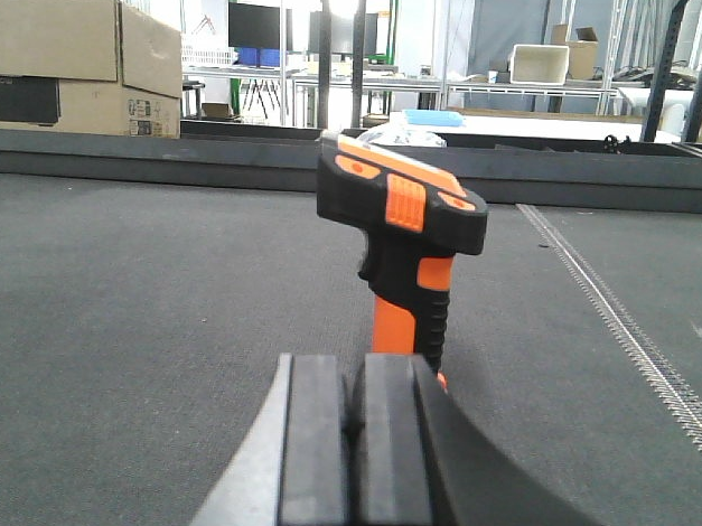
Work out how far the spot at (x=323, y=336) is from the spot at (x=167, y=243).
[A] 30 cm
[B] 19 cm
A
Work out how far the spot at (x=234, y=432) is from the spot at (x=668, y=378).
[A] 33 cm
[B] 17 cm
A
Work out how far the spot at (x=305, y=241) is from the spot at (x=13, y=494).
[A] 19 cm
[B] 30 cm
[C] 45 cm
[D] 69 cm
C
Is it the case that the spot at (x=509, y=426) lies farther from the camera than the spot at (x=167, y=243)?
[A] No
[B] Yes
A
